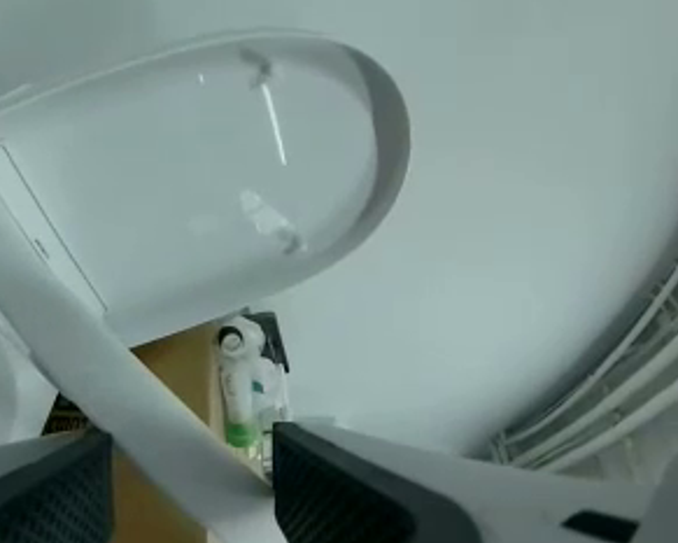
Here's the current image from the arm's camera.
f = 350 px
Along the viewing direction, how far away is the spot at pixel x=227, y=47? 0.313 meters
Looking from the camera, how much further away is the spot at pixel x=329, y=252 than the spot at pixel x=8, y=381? 0.264 meters
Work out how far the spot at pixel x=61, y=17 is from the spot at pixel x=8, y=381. 0.582 meters
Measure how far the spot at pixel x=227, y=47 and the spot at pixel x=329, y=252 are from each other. 0.321 meters
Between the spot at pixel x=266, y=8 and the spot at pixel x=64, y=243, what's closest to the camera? The spot at pixel x=64, y=243
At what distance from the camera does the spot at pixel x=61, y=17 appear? 0.372 meters
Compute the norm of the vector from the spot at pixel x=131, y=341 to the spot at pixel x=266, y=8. 0.586 meters
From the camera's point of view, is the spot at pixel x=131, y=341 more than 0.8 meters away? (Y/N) N
